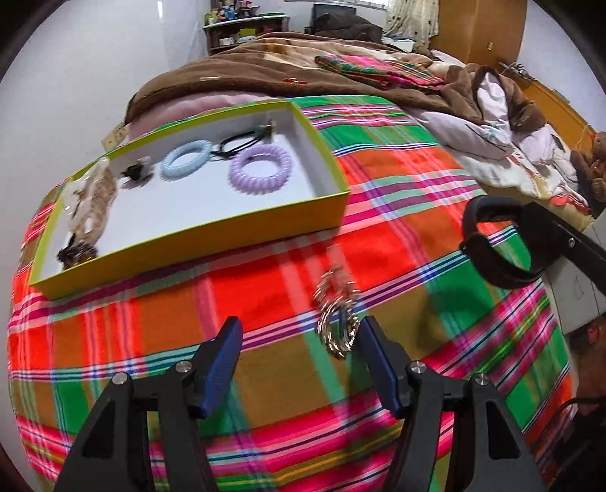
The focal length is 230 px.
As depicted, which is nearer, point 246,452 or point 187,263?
point 246,452

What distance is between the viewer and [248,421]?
0.096 metres

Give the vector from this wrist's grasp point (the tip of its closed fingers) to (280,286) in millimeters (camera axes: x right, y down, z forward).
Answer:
(-11, -20, 5)

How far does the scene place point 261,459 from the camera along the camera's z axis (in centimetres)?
8.5

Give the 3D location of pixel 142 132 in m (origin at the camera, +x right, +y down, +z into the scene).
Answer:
(-0.331, -0.272, 0.355)

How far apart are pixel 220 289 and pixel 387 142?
0.729 ft

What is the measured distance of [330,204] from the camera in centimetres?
13.3

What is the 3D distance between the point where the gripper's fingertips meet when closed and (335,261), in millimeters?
44

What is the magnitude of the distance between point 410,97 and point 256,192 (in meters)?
0.474

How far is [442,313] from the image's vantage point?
126 mm

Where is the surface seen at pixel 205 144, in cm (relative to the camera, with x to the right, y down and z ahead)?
(-9.2, -11.5, 19.7)

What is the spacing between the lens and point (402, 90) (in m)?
0.420

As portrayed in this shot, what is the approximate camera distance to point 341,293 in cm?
13.4

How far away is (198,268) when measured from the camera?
14.0 centimetres

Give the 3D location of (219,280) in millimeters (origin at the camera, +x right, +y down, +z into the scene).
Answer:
(-49, 12, 136)

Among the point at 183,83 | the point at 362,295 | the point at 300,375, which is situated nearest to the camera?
the point at 300,375

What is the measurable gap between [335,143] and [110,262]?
219 mm

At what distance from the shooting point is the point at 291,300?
13.1cm

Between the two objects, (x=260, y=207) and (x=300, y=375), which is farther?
(x=260, y=207)

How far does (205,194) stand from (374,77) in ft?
1.810

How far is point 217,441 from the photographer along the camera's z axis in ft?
0.293

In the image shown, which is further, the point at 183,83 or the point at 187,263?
the point at 183,83

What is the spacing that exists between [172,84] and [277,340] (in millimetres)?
505

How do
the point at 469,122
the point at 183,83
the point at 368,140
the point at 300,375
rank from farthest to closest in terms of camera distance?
the point at 469,122 > the point at 183,83 > the point at 368,140 > the point at 300,375

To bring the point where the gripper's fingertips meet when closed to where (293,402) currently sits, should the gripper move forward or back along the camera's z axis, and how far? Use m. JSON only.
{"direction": "back", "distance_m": 0.028}

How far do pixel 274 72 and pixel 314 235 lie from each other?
50.3 cm

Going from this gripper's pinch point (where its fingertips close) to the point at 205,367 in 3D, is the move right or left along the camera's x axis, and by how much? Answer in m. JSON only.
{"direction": "left", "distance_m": 0.034}
